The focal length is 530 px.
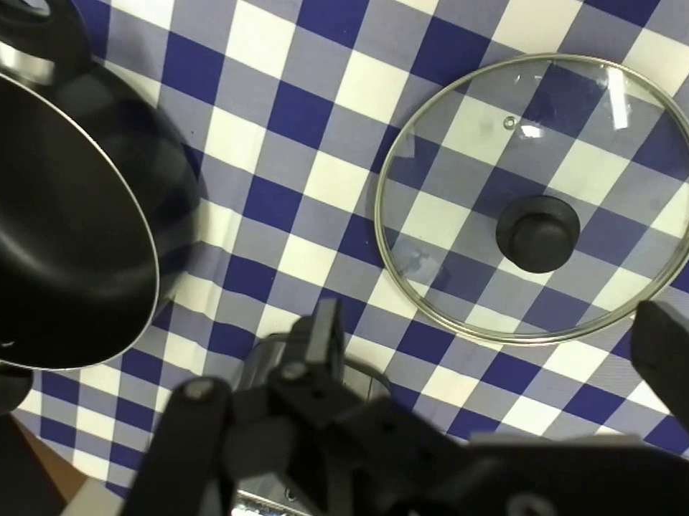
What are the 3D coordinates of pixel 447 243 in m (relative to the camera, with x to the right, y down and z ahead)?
(0.087, -0.012, 0.436)

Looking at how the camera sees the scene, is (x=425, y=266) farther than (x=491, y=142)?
Yes

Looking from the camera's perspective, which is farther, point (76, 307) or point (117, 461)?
point (117, 461)

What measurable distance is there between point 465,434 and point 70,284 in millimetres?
415

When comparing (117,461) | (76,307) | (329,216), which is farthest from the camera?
(117,461)

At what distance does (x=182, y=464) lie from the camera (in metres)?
0.092

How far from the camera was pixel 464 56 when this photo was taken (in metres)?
0.364

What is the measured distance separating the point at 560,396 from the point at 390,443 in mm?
464

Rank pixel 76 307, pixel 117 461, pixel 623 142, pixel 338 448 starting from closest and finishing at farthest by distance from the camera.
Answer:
pixel 338 448 < pixel 623 142 < pixel 76 307 < pixel 117 461

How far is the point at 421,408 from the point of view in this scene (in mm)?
534

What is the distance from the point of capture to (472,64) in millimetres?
366

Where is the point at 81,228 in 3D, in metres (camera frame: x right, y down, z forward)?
(-0.236, -0.026, 0.497)

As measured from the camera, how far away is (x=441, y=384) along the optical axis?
513 millimetres

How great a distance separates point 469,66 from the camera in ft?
1.204

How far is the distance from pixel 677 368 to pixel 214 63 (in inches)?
14.71

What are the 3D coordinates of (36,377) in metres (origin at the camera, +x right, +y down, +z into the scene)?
(-0.343, 0.134, 0.619)

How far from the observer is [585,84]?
35.6cm

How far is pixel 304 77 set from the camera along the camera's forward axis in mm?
394

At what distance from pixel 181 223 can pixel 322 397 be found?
0.331 meters

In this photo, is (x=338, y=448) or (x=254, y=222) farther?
(x=254, y=222)

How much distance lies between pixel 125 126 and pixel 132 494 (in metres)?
0.337

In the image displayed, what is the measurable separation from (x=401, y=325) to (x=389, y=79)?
220 mm

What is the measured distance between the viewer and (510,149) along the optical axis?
0.387 meters
